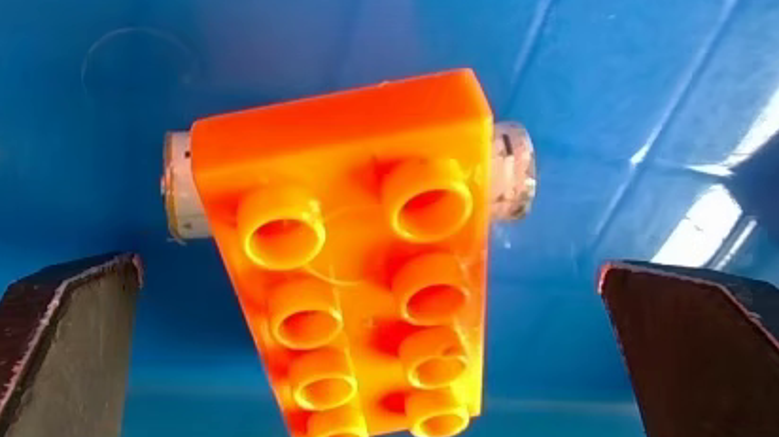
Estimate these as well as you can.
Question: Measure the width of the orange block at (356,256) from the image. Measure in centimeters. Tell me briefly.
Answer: Measured across, the orange block at (356,256) comes to 3.2 cm.

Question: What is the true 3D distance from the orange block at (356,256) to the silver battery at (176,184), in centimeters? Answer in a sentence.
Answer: The straight-line distance between the orange block at (356,256) and the silver battery at (176,184) is 2.3 cm.

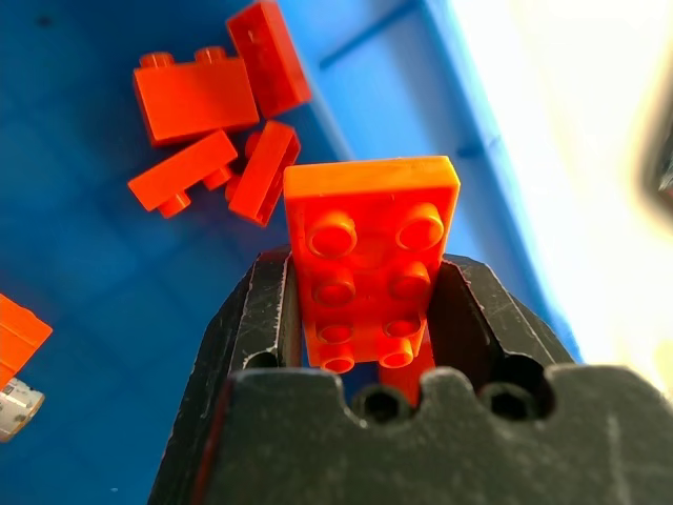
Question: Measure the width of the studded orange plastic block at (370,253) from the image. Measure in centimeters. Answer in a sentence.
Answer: Measured across, the studded orange plastic block at (370,253) comes to 2.9 cm.

